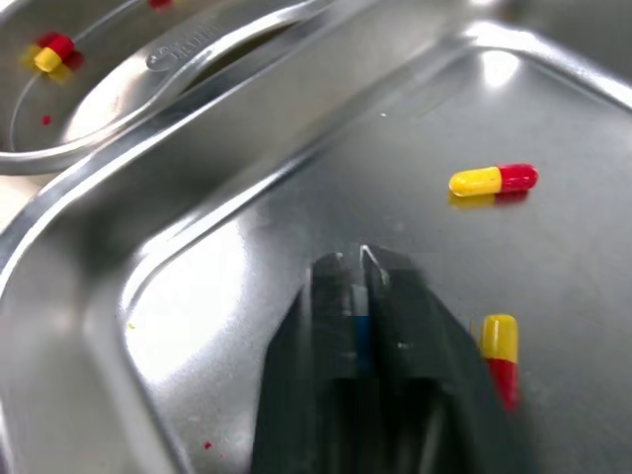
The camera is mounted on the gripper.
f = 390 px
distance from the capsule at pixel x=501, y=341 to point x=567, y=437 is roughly 2 centimeters
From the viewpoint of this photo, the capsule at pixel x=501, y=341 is 9 centimeters away.
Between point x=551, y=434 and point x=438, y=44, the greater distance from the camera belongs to point x=438, y=44.
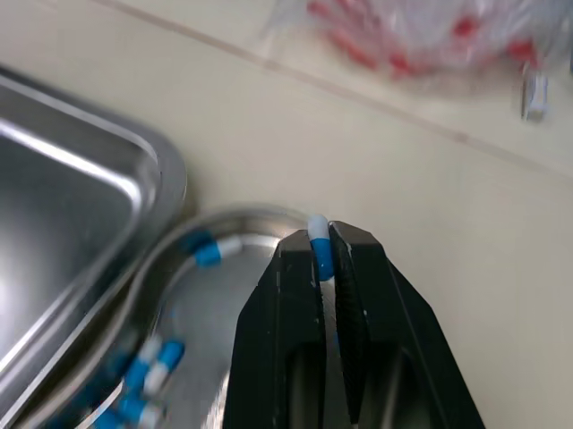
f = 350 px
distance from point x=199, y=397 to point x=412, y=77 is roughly 25 centimeters
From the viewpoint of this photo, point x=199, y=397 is 14 centimeters away.
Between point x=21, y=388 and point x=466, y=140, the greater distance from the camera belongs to point x=466, y=140.
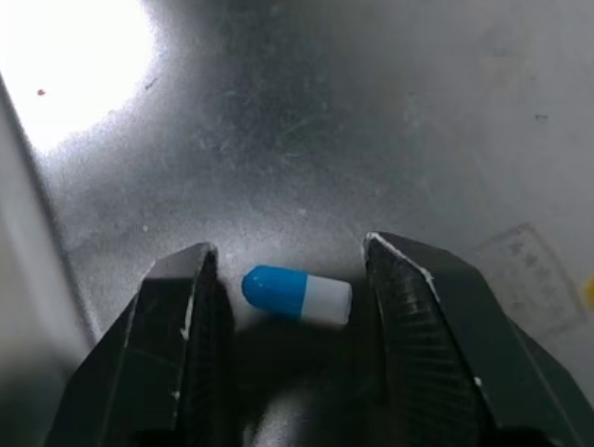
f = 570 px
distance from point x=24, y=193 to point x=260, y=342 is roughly 5 centimeters
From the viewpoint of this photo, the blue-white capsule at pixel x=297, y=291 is 10 centimeters away.
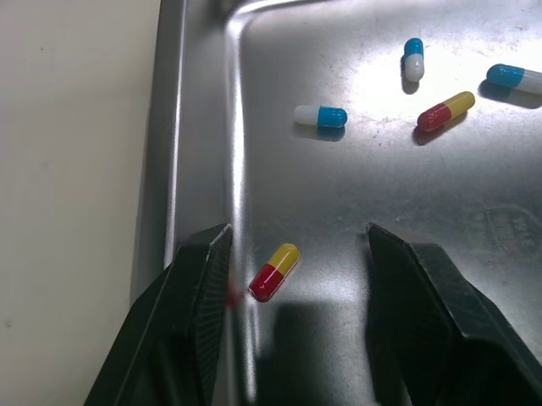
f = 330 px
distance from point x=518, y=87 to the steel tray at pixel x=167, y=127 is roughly 13 centimeters
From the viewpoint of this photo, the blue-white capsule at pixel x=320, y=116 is 12 centimeters away.
